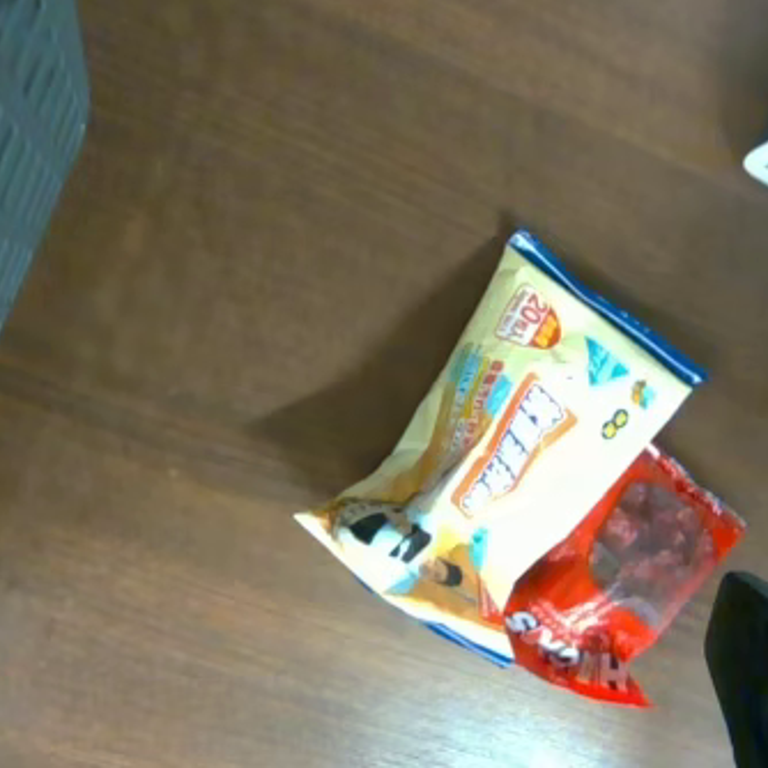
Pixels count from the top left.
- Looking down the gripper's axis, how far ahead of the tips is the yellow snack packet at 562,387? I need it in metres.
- 0.295 metres
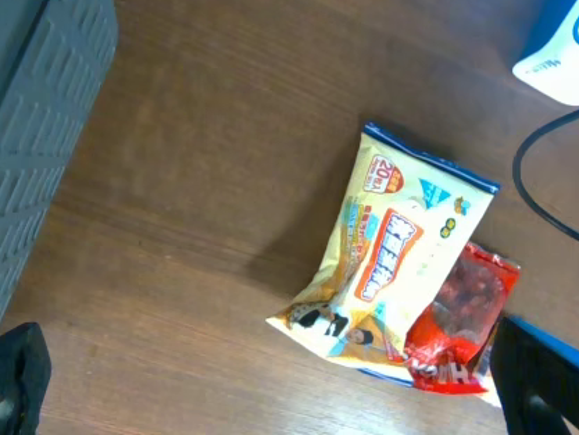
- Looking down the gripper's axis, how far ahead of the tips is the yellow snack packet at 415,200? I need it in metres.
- 0.297 metres
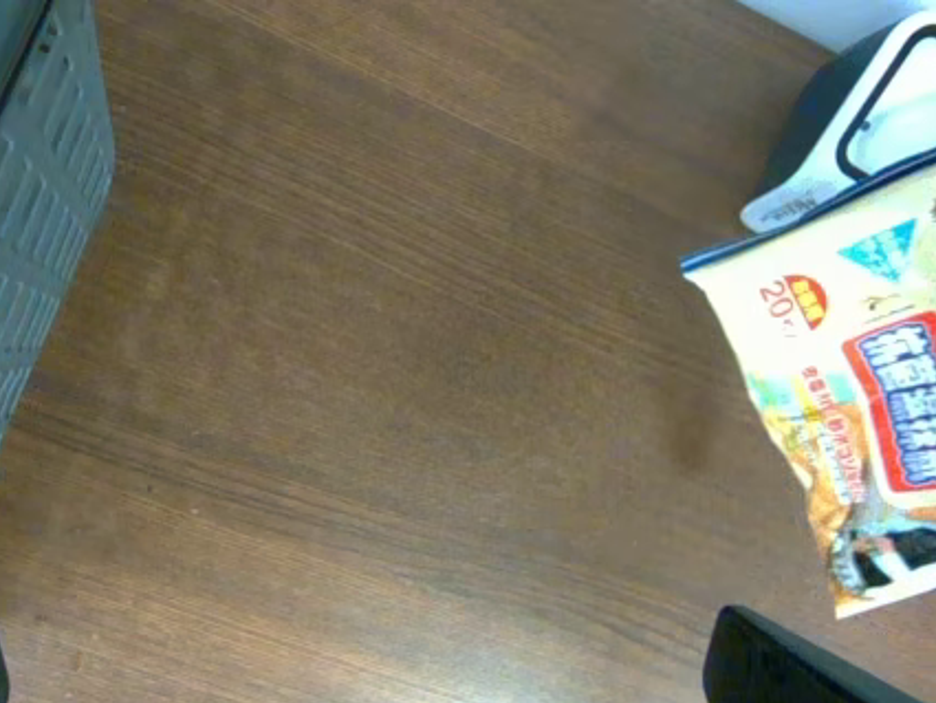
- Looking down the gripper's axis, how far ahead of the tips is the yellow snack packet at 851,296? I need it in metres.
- 0.256 metres
